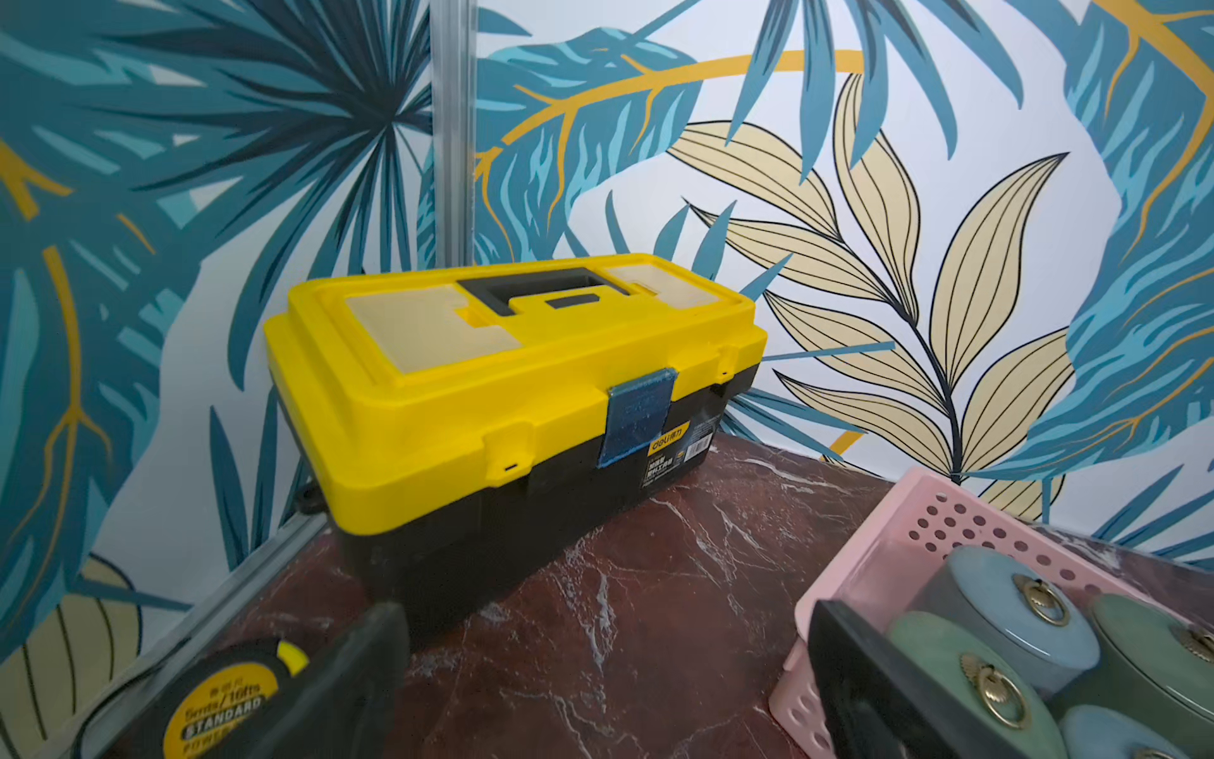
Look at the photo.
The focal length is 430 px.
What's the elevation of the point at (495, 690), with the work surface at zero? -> ~0.0 inches
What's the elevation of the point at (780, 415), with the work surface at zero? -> ~1.0 inches
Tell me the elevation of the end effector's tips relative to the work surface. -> ~8.0 inches
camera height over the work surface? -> ~11.6 inches
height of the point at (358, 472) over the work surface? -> ~6.2 inches
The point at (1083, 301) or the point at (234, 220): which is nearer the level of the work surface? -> The point at (234, 220)
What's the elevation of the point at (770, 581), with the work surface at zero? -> ~0.0 inches
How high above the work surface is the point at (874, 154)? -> ~12.1 inches
